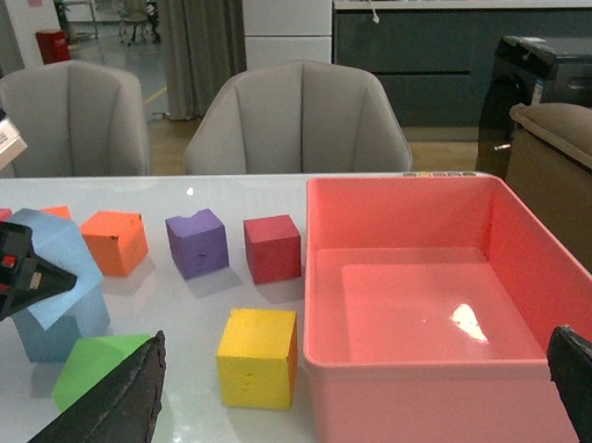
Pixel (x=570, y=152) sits 1345 mm from the camera.
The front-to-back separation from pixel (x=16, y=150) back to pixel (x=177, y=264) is 276 mm.
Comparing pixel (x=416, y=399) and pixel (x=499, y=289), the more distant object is pixel (x=499, y=289).
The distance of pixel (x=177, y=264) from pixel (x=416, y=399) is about 369 mm.
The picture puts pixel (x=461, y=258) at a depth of 602 mm.
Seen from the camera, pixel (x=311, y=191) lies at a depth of 563 mm.
